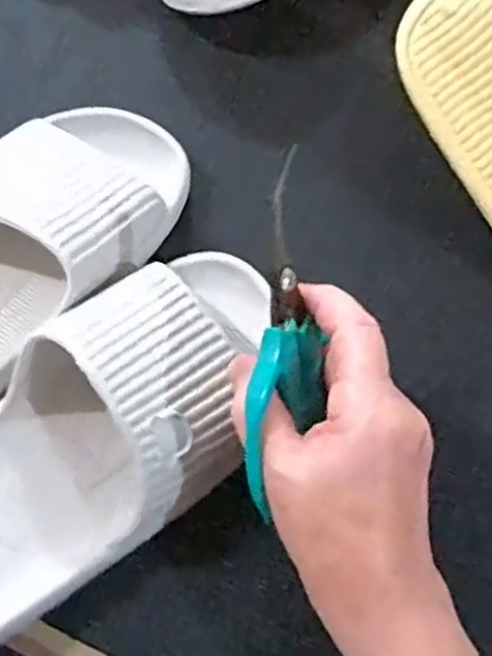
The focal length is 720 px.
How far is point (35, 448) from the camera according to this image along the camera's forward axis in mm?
339

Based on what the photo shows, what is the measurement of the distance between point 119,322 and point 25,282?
8.0 centimetres

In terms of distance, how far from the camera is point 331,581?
0.922 ft

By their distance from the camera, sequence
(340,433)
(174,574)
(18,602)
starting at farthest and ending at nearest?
(174,574), (18,602), (340,433)

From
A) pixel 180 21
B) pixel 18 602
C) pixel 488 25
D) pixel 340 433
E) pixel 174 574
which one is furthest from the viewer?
pixel 180 21

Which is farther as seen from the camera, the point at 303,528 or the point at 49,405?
the point at 49,405

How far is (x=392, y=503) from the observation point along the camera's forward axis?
0.281 m

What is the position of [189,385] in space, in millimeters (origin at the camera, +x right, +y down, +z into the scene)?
(-27, 27, 327)

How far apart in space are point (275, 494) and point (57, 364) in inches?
4.94

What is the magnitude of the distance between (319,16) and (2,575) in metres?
0.392

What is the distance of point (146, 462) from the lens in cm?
30.7

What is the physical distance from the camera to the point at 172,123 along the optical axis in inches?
18.41

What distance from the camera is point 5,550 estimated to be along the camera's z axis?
12.77 inches

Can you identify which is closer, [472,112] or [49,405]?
[49,405]

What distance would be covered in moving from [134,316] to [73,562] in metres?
0.118

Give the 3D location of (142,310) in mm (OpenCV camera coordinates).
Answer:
(-49, -8, 333)

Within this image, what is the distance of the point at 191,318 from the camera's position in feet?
1.124

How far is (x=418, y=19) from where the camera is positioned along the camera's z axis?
0.403 meters

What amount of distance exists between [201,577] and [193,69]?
12.45 inches

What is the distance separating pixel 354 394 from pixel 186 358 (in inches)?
3.28

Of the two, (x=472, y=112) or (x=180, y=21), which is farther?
(x=180, y=21)

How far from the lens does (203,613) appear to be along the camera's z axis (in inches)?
13.59

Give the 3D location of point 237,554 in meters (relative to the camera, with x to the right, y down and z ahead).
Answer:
(-0.005, 0.111, 0.353)
